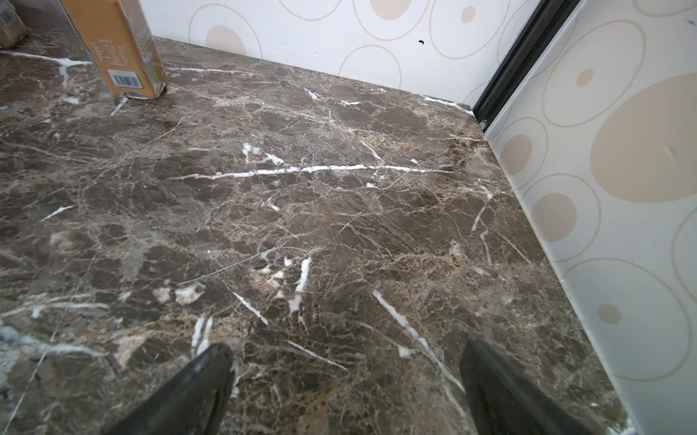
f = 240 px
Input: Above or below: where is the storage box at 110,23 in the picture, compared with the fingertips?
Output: above
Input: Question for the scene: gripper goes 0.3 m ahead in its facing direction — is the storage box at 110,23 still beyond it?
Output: nope
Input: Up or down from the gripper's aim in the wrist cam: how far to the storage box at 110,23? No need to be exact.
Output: 0.13 m up
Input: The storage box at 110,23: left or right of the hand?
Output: left
